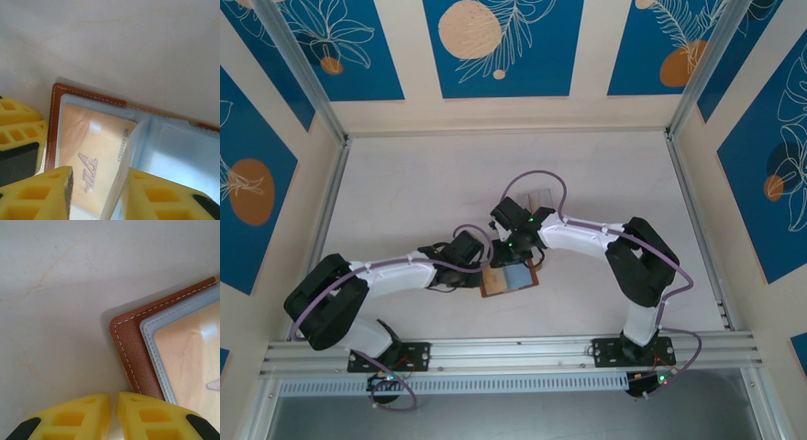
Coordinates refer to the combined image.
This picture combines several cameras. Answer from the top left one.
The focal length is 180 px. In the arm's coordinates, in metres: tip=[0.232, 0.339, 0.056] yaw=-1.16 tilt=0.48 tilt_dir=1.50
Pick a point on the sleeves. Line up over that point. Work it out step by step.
Sleeves: pixel (186, 152)
Going straight down, the gripper lands at: (115, 149)
Gap right in the image ≈ 0.043 m
Gap up in the image ≈ 0.006 m
Image right, in the arm's axes = (cos(yaw), sin(yaw)) = (cos(-1.16), sin(-1.16)) = (0.399, -0.917)
Image up, in the arm's axes = (-sin(yaw), cos(yaw)) = (0.917, 0.399)
Move = gap right × image right + gap up × image up = 0.043 × (0.399, -0.917) + 0.006 × (0.917, 0.399) = (0.023, -0.037) m
Goal = tip + move = (0.232, 0.339) + (0.023, -0.037) = (0.255, 0.302) m
Distance to move = √(0.023² + (-0.037)²) = 0.044 m
Lined up before moving (within 0.02 m)? 0.044 ≥ 0.02, so no
